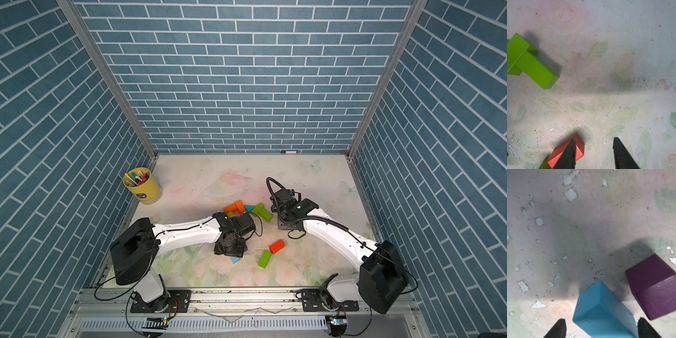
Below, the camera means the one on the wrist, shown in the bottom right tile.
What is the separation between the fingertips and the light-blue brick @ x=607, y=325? 0.011 meters
